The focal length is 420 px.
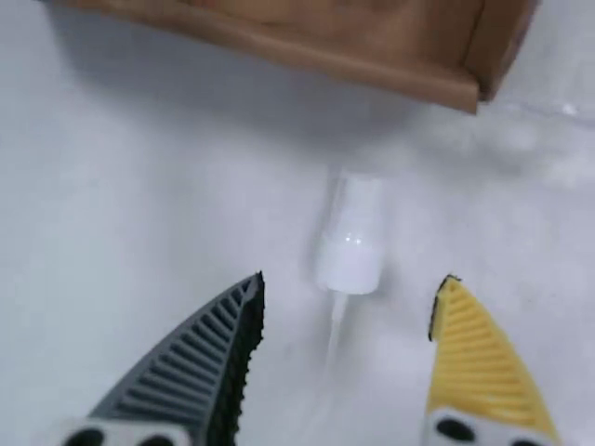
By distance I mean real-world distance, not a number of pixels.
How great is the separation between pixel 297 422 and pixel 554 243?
13.0 cm

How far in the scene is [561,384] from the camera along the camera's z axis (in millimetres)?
153

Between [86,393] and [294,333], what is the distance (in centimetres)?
12.8

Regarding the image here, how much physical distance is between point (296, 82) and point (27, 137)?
0.122 m

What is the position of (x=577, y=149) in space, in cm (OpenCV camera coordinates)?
(8.5, -2.3, 12.7)

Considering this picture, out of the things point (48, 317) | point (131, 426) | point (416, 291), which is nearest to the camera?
point (131, 426)

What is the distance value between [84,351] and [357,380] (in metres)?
0.139

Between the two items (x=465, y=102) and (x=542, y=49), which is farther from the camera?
(x=542, y=49)

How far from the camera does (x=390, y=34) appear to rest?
12.7cm

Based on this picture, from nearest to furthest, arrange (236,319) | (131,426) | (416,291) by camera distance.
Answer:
(131,426) → (236,319) → (416,291)

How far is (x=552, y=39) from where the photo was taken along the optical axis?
0.120 meters

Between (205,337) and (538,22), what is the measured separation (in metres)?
0.126

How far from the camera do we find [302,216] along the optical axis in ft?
0.519

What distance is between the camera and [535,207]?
0.136 metres

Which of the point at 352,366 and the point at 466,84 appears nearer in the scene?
the point at 466,84

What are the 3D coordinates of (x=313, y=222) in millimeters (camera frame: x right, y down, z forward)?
(6, -1, 158)

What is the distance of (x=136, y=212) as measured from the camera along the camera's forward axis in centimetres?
17.8

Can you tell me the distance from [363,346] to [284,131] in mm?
90

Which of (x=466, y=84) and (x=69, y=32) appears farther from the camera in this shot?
(x=69, y=32)

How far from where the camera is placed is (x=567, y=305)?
143mm

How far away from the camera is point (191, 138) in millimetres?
160

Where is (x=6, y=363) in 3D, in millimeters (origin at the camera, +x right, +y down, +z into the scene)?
(-164, 78, 235)

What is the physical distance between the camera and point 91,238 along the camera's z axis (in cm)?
18.9
